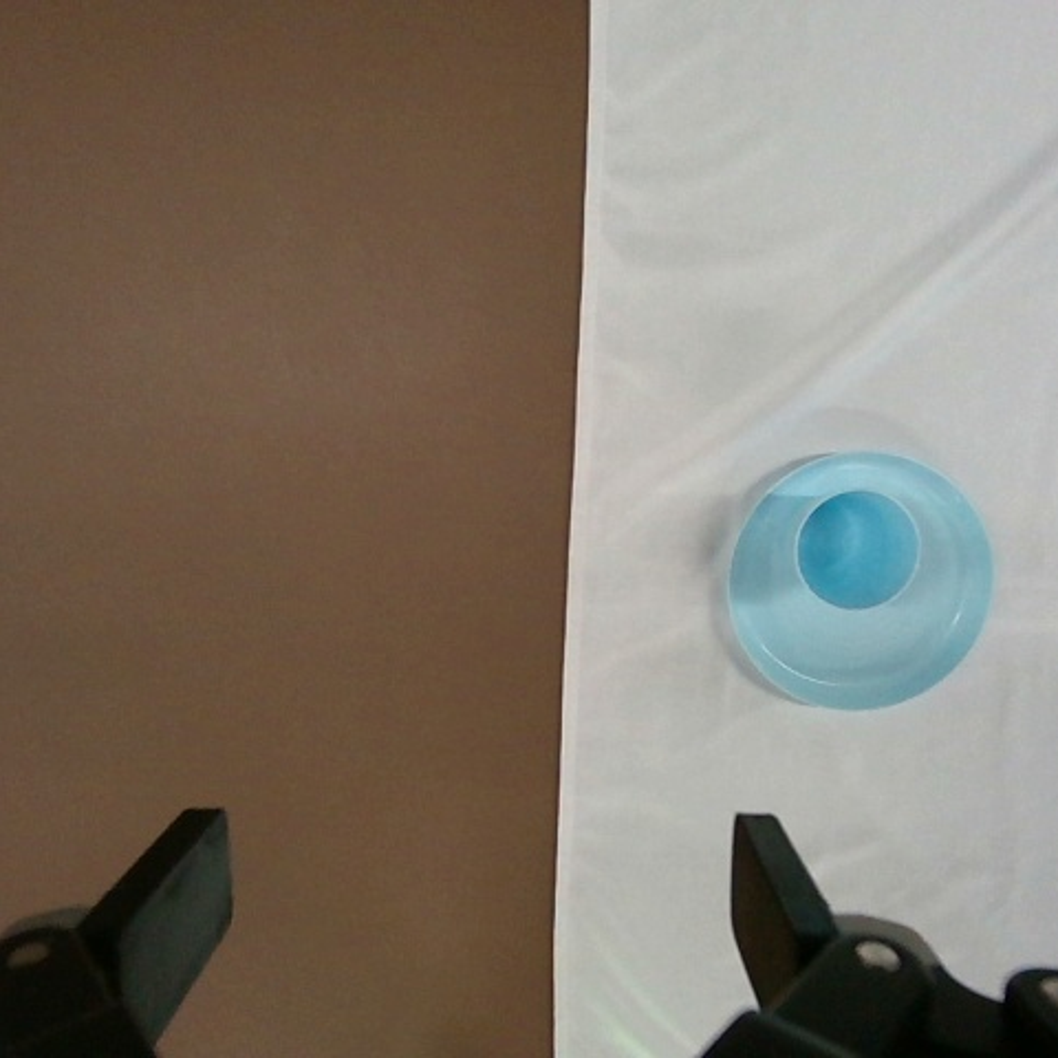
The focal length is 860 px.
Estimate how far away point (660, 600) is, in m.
0.62
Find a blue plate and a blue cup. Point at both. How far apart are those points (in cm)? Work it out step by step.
Blue plate: at (931, 640), depth ≈ 61.3 cm
Blue cup: at (856, 552), depth ≈ 59.5 cm
Difference across the image ≈ 8.9 cm
Depth difference = 61.3 − 59.5 = 1.8 cm
Straight-line distance = √(difference across the image² + depth difference²) = √(8.9² + 1.8²) = 9.1 cm
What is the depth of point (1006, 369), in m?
0.59
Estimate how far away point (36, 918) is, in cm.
67.0
